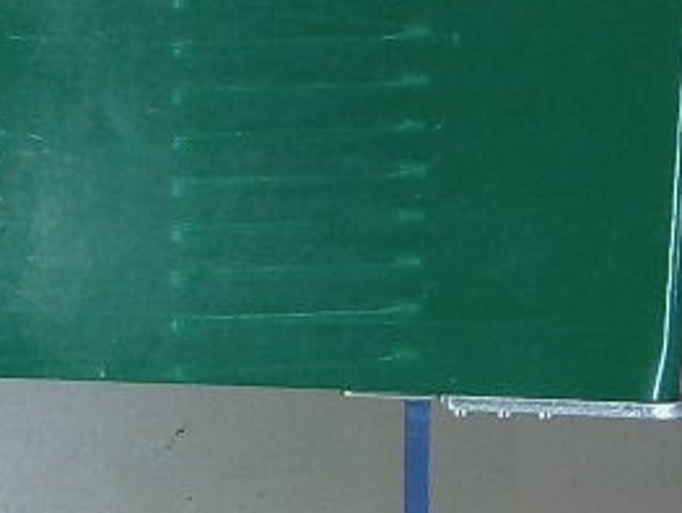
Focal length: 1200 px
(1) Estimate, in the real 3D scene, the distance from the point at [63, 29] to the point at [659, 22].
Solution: The point at [659, 22] lies at a distance from the point at [63, 29] of about 193mm.
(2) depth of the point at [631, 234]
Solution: Seen from the camera, the point at [631, 234] lies at a depth of 396mm.
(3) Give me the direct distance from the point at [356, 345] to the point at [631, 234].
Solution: Between the point at [356, 345] and the point at [631, 234], the distance is 98mm.
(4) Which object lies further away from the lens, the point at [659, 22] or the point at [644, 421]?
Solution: Between the point at [659, 22] and the point at [644, 421], the one lying at greater depth is the point at [644, 421].
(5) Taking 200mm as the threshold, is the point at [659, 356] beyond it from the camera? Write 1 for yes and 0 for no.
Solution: 1
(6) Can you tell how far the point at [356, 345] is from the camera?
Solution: The range from the camera to the point at [356, 345] is 403mm.
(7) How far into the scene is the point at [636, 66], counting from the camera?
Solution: Along the camera's viewing axis, the point at [636, 66] is 385mm out.
